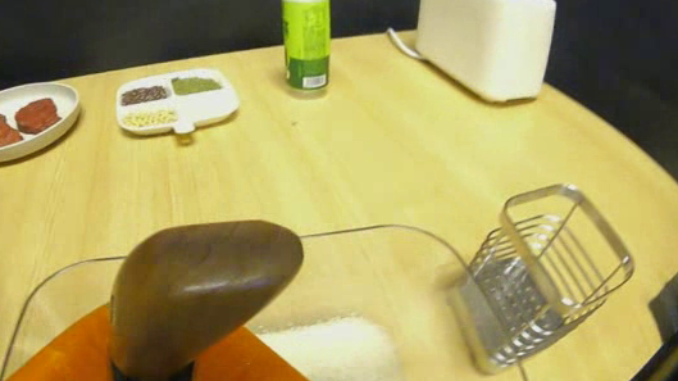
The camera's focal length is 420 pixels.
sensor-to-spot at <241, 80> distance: 57.7 cm
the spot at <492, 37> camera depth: 49.1 cm
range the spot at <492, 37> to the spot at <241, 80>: 37.5 cm
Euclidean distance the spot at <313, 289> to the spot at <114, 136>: 32.9 cm
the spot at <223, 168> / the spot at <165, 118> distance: 12.5 cm
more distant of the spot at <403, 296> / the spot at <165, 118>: The spot at <165, 118>
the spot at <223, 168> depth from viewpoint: 40.9 cm
